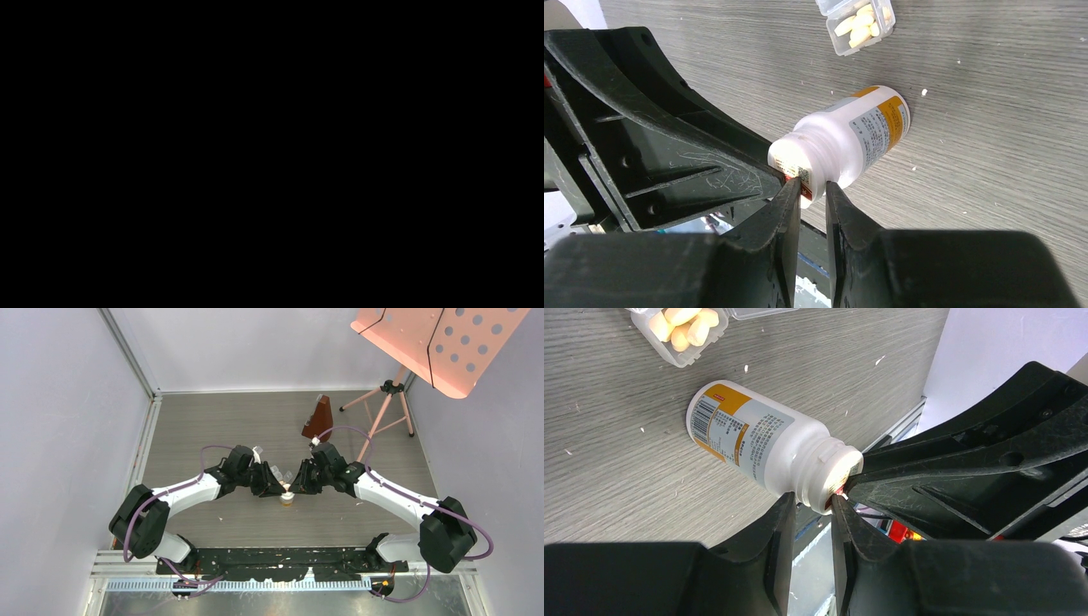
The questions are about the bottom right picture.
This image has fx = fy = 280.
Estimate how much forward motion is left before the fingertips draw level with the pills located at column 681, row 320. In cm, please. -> 5.7 cm.
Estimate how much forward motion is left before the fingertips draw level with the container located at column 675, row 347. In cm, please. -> 5.2 cm.
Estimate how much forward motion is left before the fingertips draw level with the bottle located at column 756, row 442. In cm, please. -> 2.0 cm.
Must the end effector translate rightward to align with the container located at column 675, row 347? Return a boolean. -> False
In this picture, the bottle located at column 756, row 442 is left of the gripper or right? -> Left.
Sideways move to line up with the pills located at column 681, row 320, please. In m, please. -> 0.062 m left.
